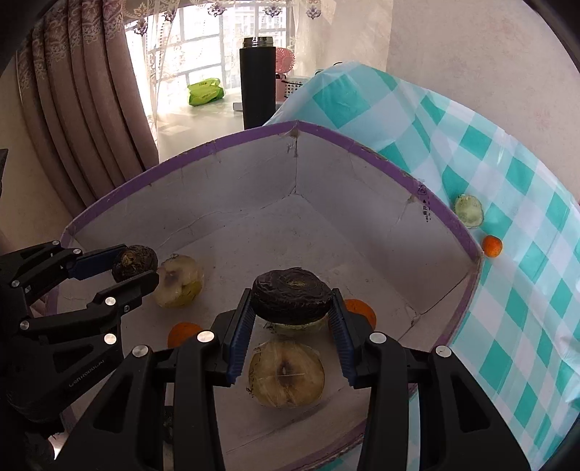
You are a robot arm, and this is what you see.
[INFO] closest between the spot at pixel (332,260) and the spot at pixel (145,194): spot at pixel (145,194)
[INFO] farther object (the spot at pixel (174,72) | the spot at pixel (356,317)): spot at pixel (174,72)
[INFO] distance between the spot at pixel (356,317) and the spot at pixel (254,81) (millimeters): 397
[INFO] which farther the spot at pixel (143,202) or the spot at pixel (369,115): spot at pixel (369,115)
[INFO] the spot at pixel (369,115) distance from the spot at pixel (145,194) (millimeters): 287
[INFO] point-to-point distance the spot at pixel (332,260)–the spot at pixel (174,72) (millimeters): 920
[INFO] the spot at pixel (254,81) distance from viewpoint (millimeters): 317
